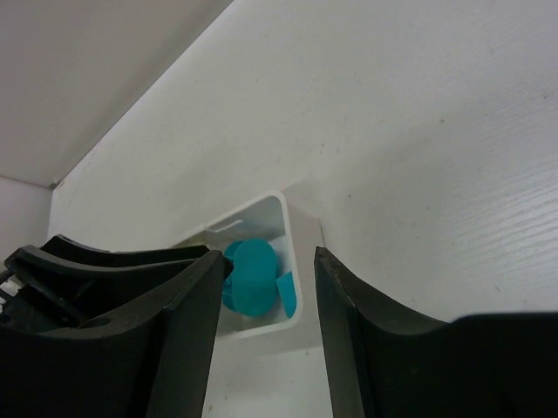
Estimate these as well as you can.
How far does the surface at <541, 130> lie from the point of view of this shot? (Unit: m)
0.207
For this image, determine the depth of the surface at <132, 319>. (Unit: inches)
3.0
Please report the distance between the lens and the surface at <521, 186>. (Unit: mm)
207
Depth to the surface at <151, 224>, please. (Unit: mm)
477
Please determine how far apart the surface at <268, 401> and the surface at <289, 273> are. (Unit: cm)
11.8
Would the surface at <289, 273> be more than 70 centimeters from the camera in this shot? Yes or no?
no
